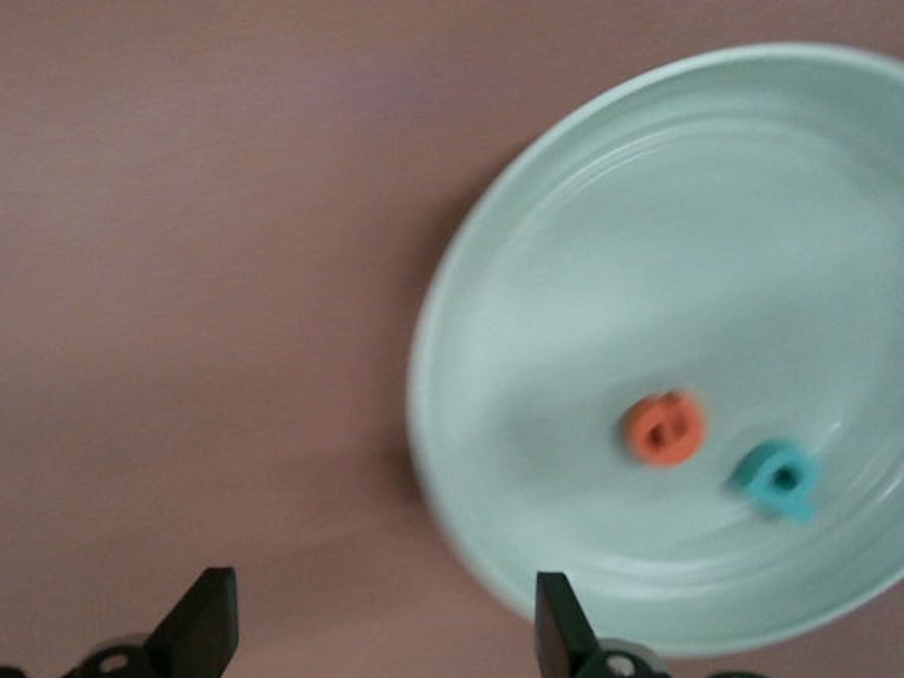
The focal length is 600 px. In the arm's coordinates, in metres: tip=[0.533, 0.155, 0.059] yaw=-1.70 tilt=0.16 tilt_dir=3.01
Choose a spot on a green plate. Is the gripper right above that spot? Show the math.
Green plate: pixel (706, 236)
Spot straight below the gripper: (398, 486)
Offset right in the picture ~ 0.103 m
Offset up in the picture ~ 0.091 m
Picture right, in the arm's axes = (cos(yaw), sin(yaw)) = (cos(-1.70), sin(-1.70)) = (-0.129, -0.992)
Picture up, in the arm's axes = (-sin(yaw), cos(yaw)) = (0.992, -0.129)
Move = offset right * picture right + offset up * picture up = 0.103 * (-0.129, -0.992) + 0.091 * (0.992, -0.129) = (0.077, -0.114) m
Target = tip + move = (0.533, 0.155) + (0.077, -0.114) = (0.610, 0.041) m
Length of the move = sqrt(0.077**2 + (-0.114)**2) = 0.138 m
Lined up (within 0.02 m)? 0.138 >= 0.02, so no
